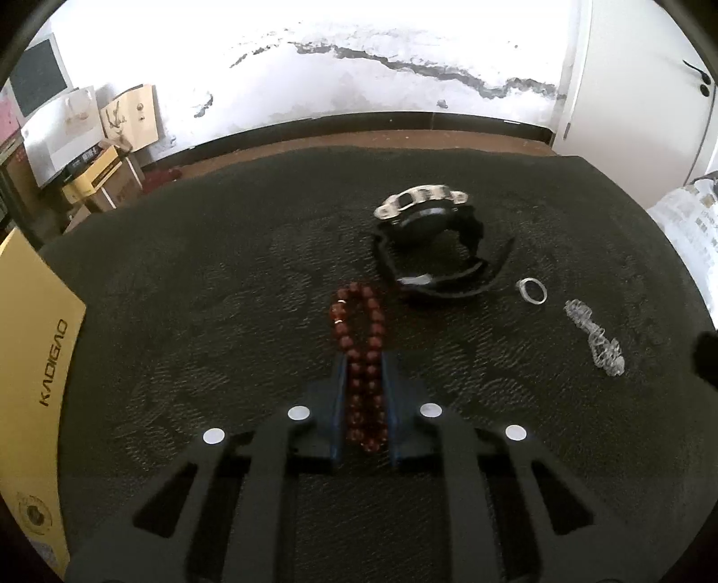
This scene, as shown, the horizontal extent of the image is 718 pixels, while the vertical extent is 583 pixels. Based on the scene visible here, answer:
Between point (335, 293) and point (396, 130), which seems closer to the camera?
point (335, 293)

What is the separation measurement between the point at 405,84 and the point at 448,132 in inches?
13.88

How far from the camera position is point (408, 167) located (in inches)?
8.97

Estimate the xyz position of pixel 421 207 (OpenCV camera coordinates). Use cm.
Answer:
(3.0, -4.1, 13.1)

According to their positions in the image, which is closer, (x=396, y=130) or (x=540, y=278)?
(x=540, y=278)

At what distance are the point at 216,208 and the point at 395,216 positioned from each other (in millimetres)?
166

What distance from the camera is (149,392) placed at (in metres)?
0.118

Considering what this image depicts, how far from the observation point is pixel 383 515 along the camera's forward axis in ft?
0.284

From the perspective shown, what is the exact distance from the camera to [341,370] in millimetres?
101

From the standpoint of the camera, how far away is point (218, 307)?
0.150 m

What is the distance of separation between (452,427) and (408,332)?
7.2 centimetres

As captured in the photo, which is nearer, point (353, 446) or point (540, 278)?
point (353, 446)

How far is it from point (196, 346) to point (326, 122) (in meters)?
1.368

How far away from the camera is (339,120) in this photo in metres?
1.184

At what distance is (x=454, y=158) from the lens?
0.240 m

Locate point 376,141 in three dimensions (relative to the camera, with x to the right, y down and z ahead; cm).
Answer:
(7.7, -71.1, 117.5)

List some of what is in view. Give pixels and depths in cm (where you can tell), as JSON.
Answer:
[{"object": "dark textured mat", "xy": [201, 292], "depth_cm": 15.8}, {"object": "yellow box", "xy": [35, 358]}, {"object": "black watch", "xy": [430, 251], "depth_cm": 16.7}, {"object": "silver ring", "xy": [533, 290]}, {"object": "silver link bracelet", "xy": [606, 354]}, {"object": "red bead bracelet", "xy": [364, 349]}]

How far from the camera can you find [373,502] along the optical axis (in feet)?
0.297
